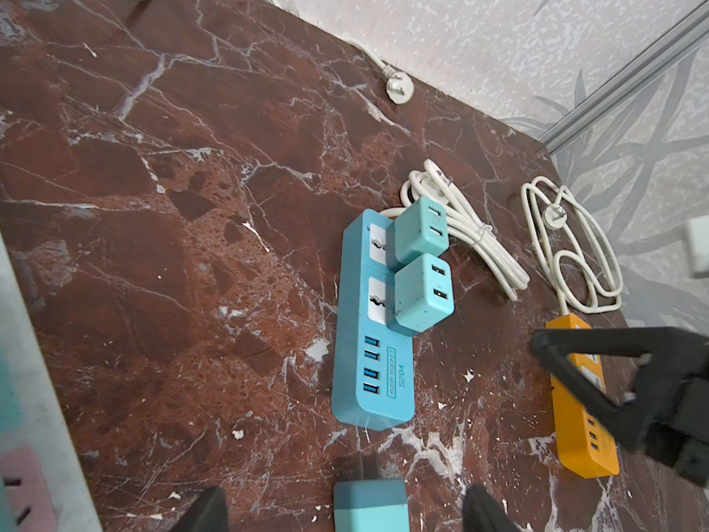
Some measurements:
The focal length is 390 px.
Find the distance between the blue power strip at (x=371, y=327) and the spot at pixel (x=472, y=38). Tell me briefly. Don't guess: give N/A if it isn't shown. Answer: Best guess: 0.49m.
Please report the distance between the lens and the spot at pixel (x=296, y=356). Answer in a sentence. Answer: It's roughly 0.27m from the lens.
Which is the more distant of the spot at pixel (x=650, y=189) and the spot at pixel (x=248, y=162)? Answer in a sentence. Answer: It's the spot at pixel (x=650, y=189).
